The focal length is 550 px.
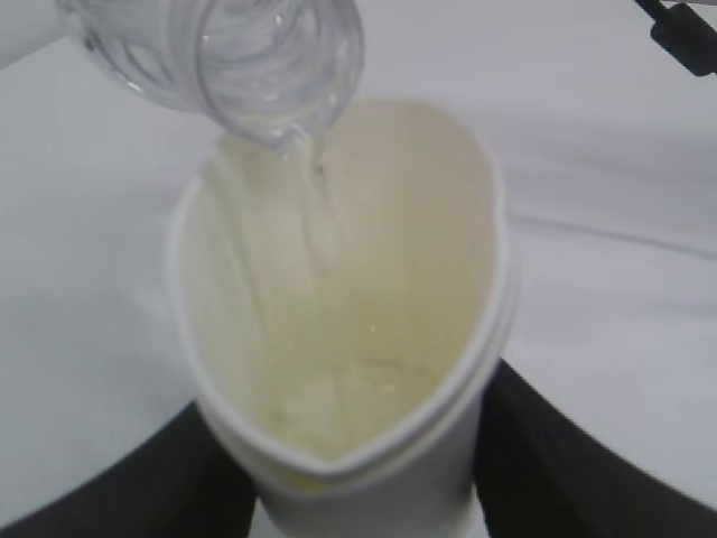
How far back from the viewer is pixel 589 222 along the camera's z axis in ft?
0.924

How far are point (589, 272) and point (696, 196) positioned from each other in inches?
3.94

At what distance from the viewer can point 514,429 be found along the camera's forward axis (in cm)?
8.8

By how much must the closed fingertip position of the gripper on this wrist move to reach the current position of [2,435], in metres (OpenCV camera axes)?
(-0.120, 0.027, 0.061)

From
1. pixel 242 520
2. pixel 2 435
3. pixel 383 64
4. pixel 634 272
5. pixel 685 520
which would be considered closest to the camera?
pixel 685 520

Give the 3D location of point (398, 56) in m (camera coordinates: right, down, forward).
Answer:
(0.027, -0.147, 0.411)

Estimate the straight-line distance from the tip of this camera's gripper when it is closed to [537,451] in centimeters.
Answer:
4.7

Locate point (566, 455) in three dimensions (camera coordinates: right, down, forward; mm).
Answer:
(29, 28, 78)

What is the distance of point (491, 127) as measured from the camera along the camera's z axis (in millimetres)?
345

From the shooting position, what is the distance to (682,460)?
0.189 metres

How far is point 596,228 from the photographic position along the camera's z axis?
0.913 feet

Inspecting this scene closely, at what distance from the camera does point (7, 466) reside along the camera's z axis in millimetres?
174

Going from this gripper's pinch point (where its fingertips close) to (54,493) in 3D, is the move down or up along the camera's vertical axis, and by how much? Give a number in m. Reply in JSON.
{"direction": "down", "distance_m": 0.040}

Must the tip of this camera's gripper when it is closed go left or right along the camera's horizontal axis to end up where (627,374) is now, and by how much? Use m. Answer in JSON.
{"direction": "right", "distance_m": 0.100}

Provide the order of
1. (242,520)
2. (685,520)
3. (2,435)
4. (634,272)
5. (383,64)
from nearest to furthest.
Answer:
(685,520), (242,520), (2,435), (634,272), (383,64)

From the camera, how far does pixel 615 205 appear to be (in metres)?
0.293

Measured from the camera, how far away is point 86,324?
0.218 m

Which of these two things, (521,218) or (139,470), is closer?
(139,470)

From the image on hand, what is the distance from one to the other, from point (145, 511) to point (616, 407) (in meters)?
0.182

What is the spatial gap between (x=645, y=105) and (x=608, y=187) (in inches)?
4.44

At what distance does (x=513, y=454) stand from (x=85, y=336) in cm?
18.1

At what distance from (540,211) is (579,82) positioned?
0.164 metres

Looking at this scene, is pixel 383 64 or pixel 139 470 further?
pixel 383 64

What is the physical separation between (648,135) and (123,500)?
36.4 cm

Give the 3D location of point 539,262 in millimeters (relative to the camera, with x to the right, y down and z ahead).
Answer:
(83, 4, 257)

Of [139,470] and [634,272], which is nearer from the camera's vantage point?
[139,470]

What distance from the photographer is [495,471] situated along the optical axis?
0.099 meters
